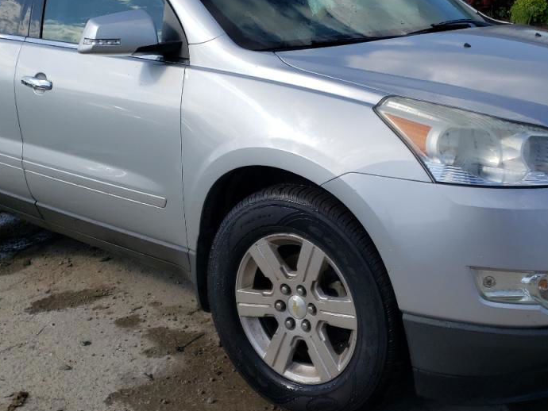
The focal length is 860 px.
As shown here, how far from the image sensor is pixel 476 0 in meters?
18.2

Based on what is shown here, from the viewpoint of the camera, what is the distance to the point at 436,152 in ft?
8.32

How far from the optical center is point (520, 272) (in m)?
2.46

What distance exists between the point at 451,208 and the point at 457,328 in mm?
371

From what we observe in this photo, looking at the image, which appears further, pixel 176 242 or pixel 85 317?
pixel 85 317

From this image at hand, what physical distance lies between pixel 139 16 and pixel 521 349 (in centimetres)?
183

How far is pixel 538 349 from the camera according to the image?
98.6 inches

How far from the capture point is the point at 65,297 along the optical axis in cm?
447

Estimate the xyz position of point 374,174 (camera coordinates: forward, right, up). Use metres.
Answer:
(2.60, 0.30, 0.09)

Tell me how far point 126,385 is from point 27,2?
1880 millimetres

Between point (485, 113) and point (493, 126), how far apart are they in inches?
1.9

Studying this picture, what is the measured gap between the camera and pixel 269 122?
9.52ft

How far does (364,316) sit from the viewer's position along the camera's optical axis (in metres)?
2.72

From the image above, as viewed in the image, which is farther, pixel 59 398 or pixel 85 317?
pixel 85 317

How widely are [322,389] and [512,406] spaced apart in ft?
2.35

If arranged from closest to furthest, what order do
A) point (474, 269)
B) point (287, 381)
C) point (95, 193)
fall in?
point (474, 269), point (287, 381), point (95, 193)

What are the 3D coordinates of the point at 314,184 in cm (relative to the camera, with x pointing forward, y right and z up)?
(285, 13, 7)

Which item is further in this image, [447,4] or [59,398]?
[447,4]

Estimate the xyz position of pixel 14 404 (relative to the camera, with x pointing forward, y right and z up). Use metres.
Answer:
(3.36, -0.98, -0.76)

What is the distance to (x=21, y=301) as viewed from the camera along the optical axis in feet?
14.6

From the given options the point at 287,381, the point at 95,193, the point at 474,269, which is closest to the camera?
the point at 474,269

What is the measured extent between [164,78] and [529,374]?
1725 mm

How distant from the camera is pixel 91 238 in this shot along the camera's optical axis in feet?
13.1
